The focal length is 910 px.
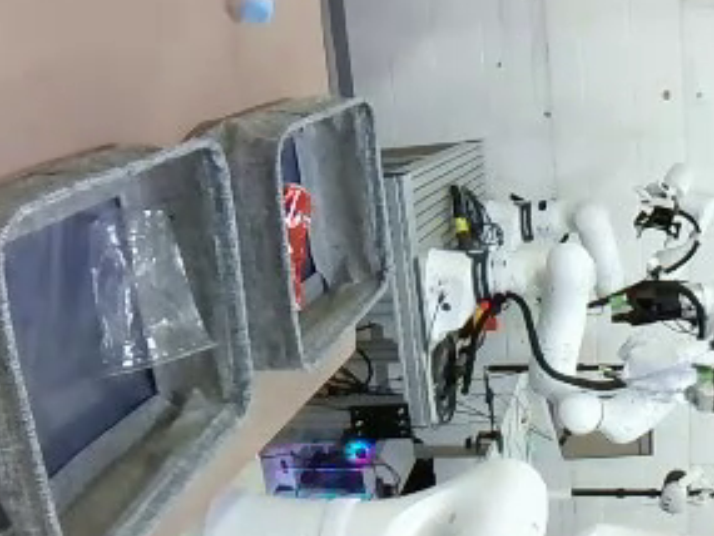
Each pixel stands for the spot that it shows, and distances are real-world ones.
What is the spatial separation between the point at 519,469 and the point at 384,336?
1.149m

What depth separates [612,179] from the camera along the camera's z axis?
141.19 inches

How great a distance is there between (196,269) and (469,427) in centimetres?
193.3

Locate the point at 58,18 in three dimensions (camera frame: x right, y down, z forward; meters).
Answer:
(-0.210, -0.178, 0.604)

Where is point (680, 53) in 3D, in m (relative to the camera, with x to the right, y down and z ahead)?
(1.266, -0.881, 3.419)

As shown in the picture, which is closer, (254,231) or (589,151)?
(254,231)

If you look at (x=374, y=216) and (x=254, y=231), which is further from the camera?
(x=374, y=216)

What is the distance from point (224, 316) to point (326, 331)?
0.212m

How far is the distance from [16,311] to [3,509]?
13.6 cm

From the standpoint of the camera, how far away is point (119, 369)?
64.6cm

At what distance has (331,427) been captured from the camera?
7.332 feet

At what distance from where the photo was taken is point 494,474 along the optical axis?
1013 mm

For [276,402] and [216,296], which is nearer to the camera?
[216,296]

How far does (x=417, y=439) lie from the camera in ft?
7.835

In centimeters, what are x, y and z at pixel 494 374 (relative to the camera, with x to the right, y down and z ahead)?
(40.9, 31.5, 267.5)

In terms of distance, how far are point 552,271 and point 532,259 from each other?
18.1cm

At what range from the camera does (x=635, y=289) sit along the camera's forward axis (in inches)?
80.26

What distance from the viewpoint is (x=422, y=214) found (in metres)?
2.163

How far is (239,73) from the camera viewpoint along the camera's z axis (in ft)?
2.891

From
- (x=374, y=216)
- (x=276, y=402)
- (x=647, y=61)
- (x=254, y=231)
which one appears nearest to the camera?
(x=254, y=231)

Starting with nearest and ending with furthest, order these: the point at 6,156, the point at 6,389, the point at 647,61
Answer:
the point at 6,389, the point at 6,156, the point at 647,61

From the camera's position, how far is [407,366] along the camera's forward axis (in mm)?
2075

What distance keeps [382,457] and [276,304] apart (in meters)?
1.896
